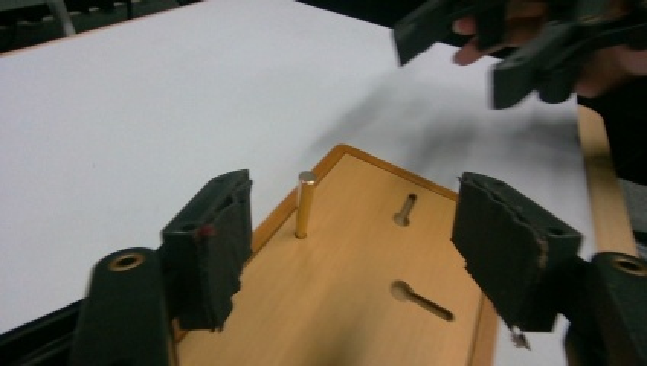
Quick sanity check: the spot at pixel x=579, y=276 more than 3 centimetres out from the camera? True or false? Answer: True
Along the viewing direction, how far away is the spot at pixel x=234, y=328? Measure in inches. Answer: 5.3 inches
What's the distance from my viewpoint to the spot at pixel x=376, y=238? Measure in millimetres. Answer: 175 millimetres
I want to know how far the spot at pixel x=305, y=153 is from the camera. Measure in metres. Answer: 0.252 metres
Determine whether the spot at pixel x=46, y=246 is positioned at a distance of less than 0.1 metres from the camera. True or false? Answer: False
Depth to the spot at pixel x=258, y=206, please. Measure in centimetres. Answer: 20.8 centimetres
